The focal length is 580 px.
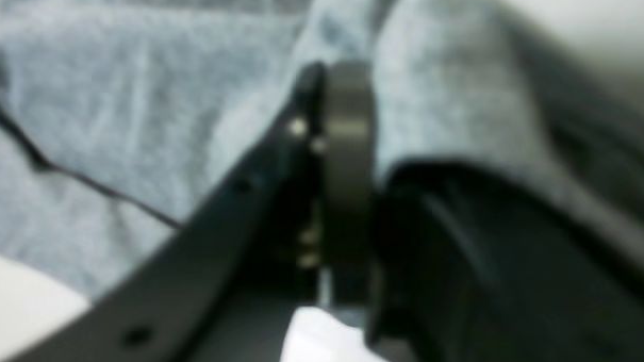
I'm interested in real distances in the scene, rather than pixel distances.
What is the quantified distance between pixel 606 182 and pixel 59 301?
213mm

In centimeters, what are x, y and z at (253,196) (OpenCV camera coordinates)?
(-0.9, 0.2, 8.5)

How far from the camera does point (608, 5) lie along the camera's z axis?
18.0 centimetres

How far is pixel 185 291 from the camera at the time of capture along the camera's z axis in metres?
0.067

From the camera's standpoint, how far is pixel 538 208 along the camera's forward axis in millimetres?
82

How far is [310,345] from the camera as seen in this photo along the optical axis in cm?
21.2

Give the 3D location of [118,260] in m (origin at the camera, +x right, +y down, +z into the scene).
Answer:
(-0.077, 0.029, 0.232)

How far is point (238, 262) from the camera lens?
0.237 ft

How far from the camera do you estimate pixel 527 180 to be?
0.272ft

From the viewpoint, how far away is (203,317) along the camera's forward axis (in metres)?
0.064

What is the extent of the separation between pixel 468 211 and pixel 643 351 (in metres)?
0.029

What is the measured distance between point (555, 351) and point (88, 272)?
21.7 centimetres

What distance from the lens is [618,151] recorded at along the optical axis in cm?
15.6

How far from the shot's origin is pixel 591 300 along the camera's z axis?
0.208ft

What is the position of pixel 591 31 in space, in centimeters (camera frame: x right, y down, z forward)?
(8.8, -4.9, 18.2)
